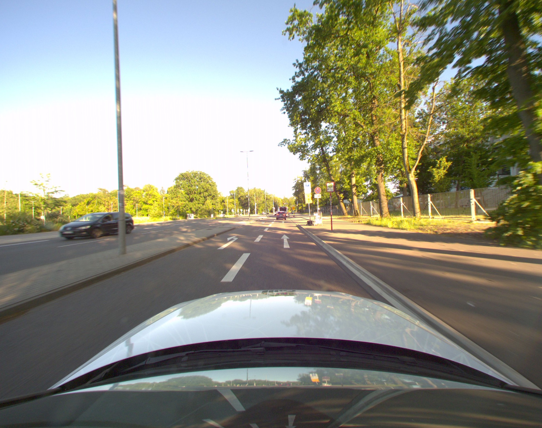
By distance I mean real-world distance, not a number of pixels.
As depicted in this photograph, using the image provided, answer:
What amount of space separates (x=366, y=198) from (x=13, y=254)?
121 feet

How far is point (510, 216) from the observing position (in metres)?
6.18

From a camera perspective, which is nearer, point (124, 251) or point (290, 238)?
point (124, 251)

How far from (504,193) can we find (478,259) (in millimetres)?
3585

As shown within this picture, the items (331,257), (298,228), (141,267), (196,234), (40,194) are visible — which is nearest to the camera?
(141,267)

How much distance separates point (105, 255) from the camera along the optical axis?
669cm

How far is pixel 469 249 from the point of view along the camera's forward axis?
5.80 metres

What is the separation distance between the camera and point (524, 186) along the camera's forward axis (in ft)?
19.8

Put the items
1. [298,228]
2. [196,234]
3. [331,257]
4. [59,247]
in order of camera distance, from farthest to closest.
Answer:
1. [298,228]
2. [196,234]
3. [59,247]
4. [331,257]

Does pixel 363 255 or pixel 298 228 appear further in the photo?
pixel 298 228

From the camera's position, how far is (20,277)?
468cm

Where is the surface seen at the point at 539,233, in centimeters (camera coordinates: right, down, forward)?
(747, 53, 564)

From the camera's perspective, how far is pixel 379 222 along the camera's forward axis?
14.6 metres

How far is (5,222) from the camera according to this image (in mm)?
19470

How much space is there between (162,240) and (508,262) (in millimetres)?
11906

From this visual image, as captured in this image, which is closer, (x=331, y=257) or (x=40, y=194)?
(x=331, y=257)

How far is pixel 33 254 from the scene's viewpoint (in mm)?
7972

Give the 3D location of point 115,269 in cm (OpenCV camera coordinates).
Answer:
(-392, 137, 537)

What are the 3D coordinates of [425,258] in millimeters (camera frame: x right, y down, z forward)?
(3891, 1100, 5163)

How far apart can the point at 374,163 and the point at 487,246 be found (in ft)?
38.3

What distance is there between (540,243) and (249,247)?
8.81 m

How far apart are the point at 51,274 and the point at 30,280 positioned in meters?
0.37

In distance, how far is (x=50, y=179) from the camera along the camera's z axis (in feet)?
77.8
